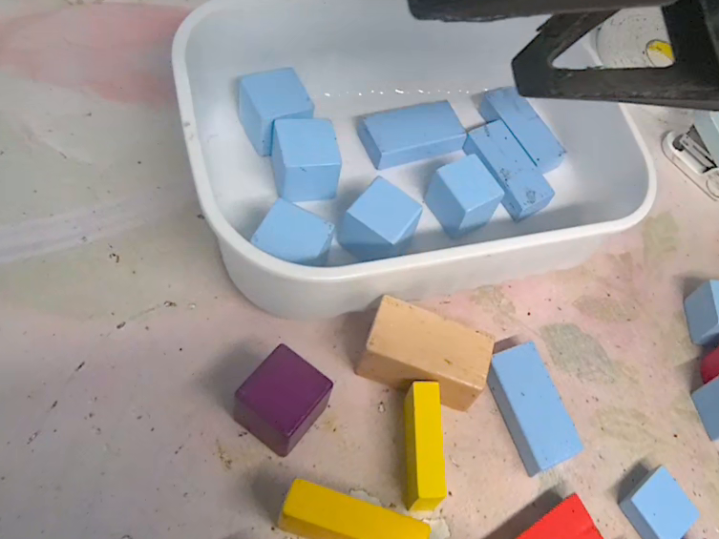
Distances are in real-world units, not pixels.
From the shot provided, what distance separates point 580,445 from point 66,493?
22.0cm

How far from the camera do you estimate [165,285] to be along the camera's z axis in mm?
340

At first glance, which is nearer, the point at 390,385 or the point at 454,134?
the point at 390,385

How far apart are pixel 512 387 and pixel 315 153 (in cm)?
15.4

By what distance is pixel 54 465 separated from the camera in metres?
0.298

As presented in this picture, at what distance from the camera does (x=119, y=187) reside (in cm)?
36.1

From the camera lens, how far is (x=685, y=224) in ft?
1.354

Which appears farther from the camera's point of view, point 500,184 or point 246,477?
point 500,184

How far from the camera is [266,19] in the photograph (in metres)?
0.356

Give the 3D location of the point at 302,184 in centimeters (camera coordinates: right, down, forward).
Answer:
(-2.6, -4.2, 36.0)

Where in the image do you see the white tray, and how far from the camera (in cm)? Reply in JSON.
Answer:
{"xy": [427, 276], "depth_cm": 31.5}

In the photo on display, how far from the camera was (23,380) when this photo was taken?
0.312 meters

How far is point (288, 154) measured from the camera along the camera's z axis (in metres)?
0.348

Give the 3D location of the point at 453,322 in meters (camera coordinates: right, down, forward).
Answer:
(0.048, 0.025, 0.318)

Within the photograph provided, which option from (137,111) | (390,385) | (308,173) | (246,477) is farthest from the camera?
(137,111)

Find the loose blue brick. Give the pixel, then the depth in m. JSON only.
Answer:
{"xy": [534, 406], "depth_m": 0.318}

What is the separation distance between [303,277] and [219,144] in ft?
0.418

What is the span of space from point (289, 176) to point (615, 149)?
0.191m

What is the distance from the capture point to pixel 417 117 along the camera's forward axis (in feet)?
1.292
